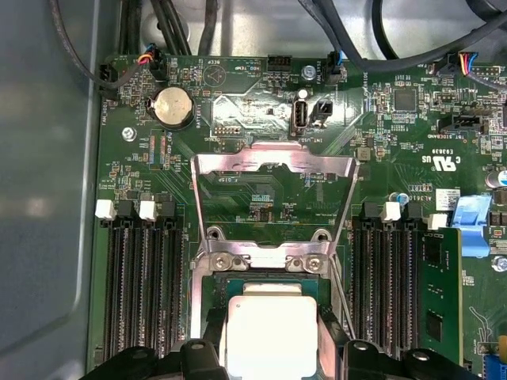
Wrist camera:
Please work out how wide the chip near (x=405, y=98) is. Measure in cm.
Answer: 1.1 centimeters
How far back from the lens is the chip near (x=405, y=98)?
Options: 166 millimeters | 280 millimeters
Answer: 166 millimeters
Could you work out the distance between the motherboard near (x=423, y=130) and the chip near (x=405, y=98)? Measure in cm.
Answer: 1.9 centimeters
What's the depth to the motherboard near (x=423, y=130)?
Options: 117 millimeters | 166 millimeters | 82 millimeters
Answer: 166 millimeters
